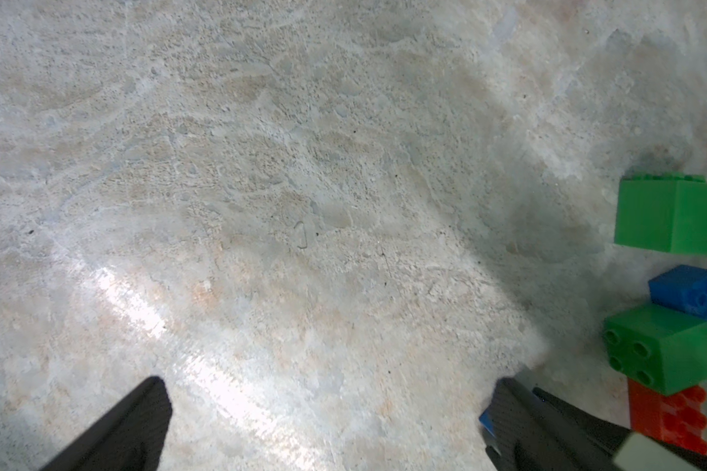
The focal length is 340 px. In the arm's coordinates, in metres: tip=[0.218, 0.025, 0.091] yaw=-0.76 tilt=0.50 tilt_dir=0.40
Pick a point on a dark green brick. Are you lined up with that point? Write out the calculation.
Dark green brick: pixel (658, 341)
Going straight down, the gripper lands at: (295, 296)
Error right in the picture ≈ 0.199 m
Error up in the picture ≈ -0.028 m
Picture right, in the arm's axes = (cos(yaw), sin(yaw)) = (cos(-0.76), sin(-0.76)) = (0.725, -0.689)
Picture up, in the arm's axes = (-sin(yaw), cos(yaw)) = (0.689, 0.725)
Move = error right × picture right + error up × picture up = 0.199 × (0.725, -0.689) + (-0.028) × (0.689, 0.725) = (0.125, -0.157) m
Target = tip + move = (0.218, 0.025) + (0.125, -0.157) = (0.343, -0.132) m
Length of the move = √(0.125² + (-0.157)²) = 0.201 m
Lined up (within 0.02 m)? 0.201 ≥ 0.02, so no
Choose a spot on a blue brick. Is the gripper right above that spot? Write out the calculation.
Blue brick: pixel (688, 290)
Going straight down, the gripper lands at: (295, 296)
Error right in the picture ≈ 0.240 m
Error up in the picture ≈ -0.008 m
Picture right, in the arm's axes = (cos(yaw), sin(yaw)) = (cos(-0.76), sin(-0.76)) = (0.725, -0.689)
Picture up, in the arm's axes = (-sin(yaw), cos(yaw)) = (0.689, 0.725)
Move = error right × picture right + error up × picture up = 0.240 × (0.725, -0.689) + (-0.008) × (0.689, 0.725) = (0.168, -0.171) m
Target = tip + move = (0.218, 0.025) + (0.168, -0.171) = (0.386, -0.146) m
Length of the move = √(0.168² + (-0.171)²) = 0.240 m
Lined up (within 0.02 m)? 0.240 ≥ 0.02, so no
